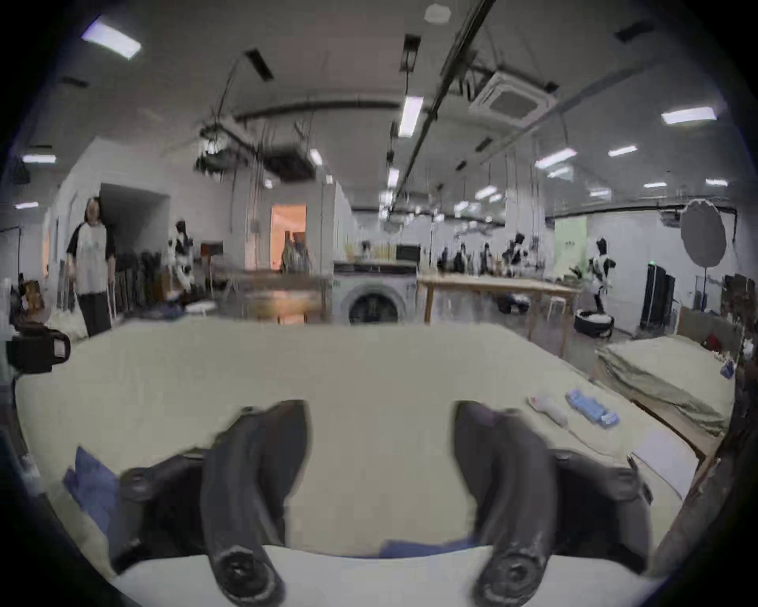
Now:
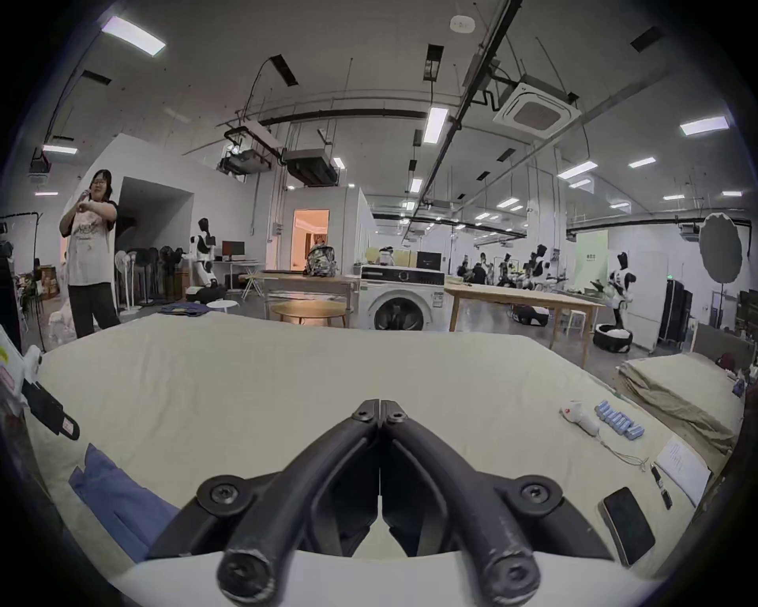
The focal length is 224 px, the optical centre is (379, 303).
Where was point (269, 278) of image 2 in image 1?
[245, 279]
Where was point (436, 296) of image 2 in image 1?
[410, 289]
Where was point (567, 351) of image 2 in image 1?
[548, 338]
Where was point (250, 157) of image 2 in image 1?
[226, 155]
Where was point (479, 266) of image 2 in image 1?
[459, 256]
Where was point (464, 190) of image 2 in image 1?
[442, 181]
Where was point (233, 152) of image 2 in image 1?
[209, 151]
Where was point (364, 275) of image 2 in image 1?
[336, 271]
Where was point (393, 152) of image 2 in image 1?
[370, 144]
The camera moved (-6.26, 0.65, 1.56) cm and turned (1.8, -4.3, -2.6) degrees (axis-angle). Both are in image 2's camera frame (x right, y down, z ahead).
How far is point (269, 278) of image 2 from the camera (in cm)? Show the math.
Match in image 1: (245, 279)
Lens distortion: too large to triangulate
Depth: about 159.7 cm
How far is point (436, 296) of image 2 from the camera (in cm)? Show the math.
Match in image 1: (410, 289)
Lens distortion: small
With the camera's turn undone = (410, 289) rotated by (-1.8, 4.3, 2.6) degrees = (428, 298)
Shift in x = 428 - 436 = -8 px, too small to triangulate
Depth: about 149.2 cm
